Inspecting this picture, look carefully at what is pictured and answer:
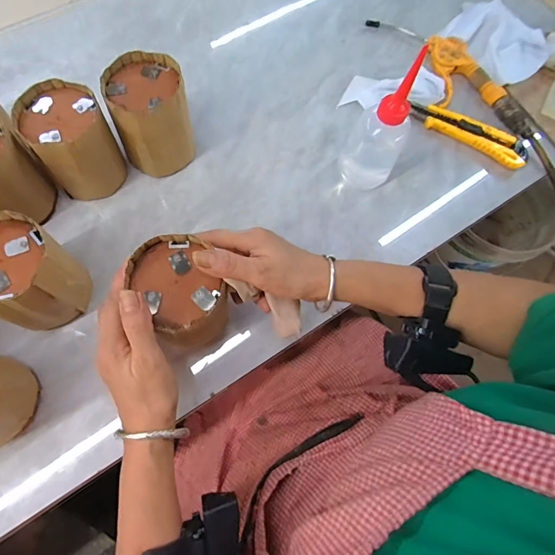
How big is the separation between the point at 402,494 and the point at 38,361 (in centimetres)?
35.4

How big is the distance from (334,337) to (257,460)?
17.3cm

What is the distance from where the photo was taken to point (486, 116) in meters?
0.551

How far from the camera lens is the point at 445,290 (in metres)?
0.343

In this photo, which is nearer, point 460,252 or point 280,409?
point 280,409

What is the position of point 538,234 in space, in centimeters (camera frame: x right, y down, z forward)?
(74.9, -13.1, 118.4)

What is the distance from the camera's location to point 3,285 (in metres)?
0.316

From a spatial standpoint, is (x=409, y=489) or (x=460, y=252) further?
(x=460, y=252)

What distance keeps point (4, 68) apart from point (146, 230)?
0.326m

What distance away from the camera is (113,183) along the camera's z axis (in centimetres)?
44.6

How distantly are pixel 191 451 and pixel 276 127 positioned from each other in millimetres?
485

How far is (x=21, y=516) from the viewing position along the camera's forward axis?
359mm

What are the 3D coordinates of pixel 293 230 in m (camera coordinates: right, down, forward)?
(0.018, -0.057, 0.466)

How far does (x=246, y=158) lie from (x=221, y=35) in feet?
0.713

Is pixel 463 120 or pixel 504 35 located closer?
pixel 463 120

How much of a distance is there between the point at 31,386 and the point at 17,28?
530 millimetres

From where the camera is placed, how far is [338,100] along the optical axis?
52.4 centimetres

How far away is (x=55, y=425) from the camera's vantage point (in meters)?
0.381

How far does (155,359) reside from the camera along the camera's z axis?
303 mm

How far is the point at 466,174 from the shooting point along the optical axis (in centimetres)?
50.8

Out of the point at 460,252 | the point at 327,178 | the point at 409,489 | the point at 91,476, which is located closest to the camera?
the point at 409,489

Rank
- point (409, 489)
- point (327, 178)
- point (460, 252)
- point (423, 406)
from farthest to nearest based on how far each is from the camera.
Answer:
point (460, 252), point (327, 178), point (423, 406), point (409, 489)

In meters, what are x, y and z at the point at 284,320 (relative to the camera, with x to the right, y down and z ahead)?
(0.005, 0.038, 0.363)
